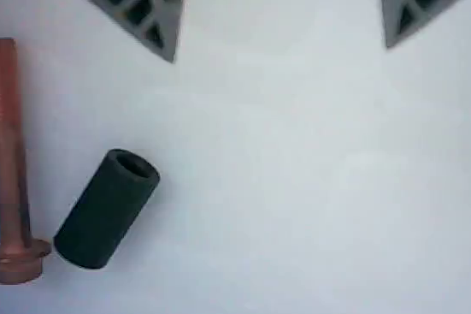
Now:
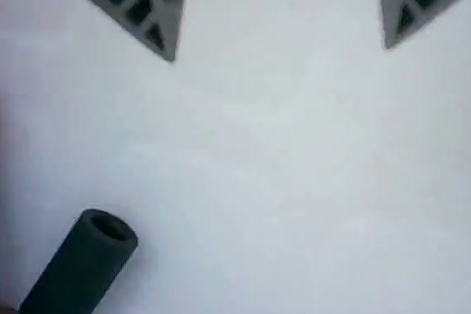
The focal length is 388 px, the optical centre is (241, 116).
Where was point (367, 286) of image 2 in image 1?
[358, 306]
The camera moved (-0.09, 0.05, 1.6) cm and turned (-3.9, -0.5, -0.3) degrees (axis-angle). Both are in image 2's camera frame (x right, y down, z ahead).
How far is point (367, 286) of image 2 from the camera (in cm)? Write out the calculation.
In image 1: (358, 306)
Lens distortion: small
Without the rotation = (358, 306) rotated by (3.9, 0.5, 0.3) degrees = (357, 275)
Disparity in y = 275 - 286 = -11 px
Pixels from centre = 275 - 116 = 159 px
Depth = (focal length * move down - pixels from centre * move ahead) / disparity = (388 * 0.05 - 159 * 1.6) / (-11) = (19.4 - 254.4) / (-11) = -235 / (-11) = 21.4 cm
